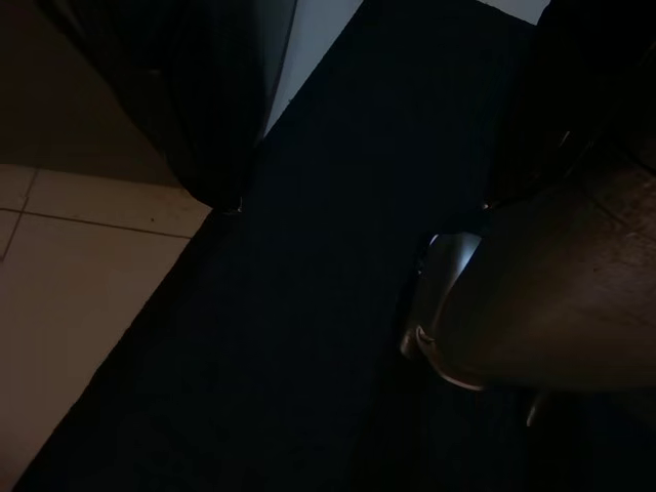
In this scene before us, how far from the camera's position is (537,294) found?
0.477 ft

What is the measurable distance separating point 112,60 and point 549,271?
13.2cm

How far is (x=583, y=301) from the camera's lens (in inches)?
5.03

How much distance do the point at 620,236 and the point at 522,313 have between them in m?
0.063

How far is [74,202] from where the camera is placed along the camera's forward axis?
2.717 feet

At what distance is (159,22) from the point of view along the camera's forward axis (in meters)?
0.062

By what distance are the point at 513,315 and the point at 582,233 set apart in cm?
6.1

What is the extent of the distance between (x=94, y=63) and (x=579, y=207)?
0.115 metres

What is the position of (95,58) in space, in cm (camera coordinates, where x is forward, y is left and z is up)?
(6.1, 3.5, 3.0)

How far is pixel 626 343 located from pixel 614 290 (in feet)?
0.081

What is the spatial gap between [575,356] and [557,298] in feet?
0.092

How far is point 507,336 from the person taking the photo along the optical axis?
0.174 meters

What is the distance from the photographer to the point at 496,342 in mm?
185

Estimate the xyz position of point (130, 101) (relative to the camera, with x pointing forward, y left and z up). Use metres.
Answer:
(0.067, 0.033, 0.026)

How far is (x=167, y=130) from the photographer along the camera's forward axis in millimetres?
72

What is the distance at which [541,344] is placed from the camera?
0.519 feet

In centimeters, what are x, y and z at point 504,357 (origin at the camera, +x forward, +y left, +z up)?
(18.5, -7.9, -4.6)

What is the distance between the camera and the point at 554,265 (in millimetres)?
131
